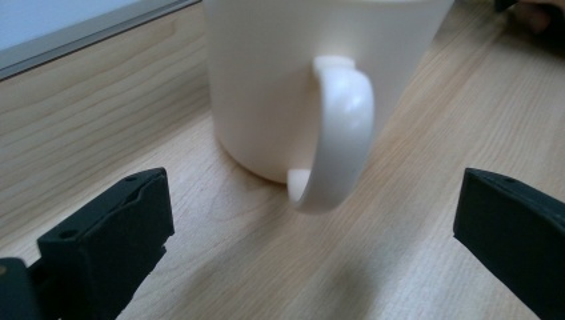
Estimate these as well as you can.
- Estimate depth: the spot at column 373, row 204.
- 141 mm.
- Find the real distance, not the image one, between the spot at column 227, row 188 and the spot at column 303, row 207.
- 59 mm.
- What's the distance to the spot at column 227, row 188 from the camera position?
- 136 mm.
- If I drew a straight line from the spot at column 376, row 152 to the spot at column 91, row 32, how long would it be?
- 179 mm.
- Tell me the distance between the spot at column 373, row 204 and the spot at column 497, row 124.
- 112 mm.
